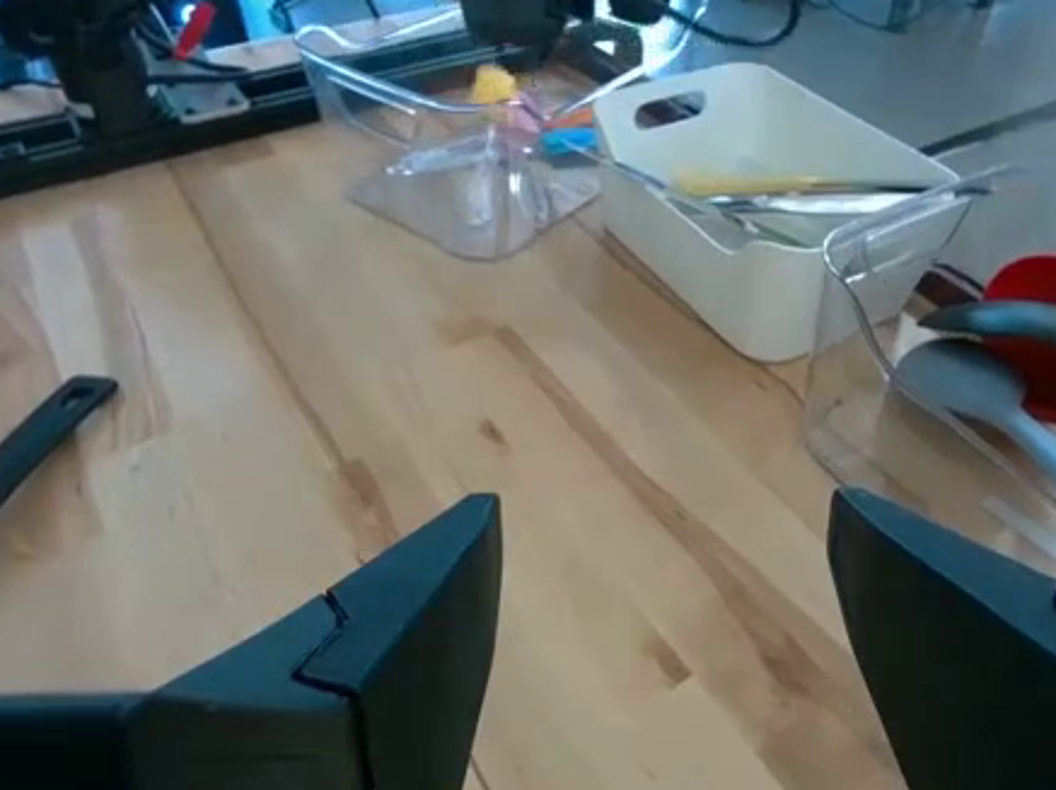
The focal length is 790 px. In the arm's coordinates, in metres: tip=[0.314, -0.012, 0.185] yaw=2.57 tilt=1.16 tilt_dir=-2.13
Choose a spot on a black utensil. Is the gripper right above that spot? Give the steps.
Black utensil: pixel (1028, 320)
Going straight down, the gripper lands: below the image
Gap right in the image ≈ 0.173 m
Gap up in the image ≈ 0.208 m
Image right, in the arm's axes = (cos(yaw), sin(yaw)) = (cos(2.57), sin(2.57)) = (-0.841, 0.541)
Image up, in the arm's axes = (-sin(yaw), cos(yaw)) = (-0.541, -0.841)
Move = gap right × image right + gap up × image up = 0.173 × (-0.841, 0.541) + 0.208 × (-0.541, -0.841) = (-0.258, -0.081) m
New position = tip + move = (0.314, -0.012) + (-0.258, -0.081) = (0.056, -0.093) m
Distance to move = √((-0.258)² + (-0.081)²) = 0.270 m
Lined up (within 0.02 m)? 0.270 ≥ 0.02, so no
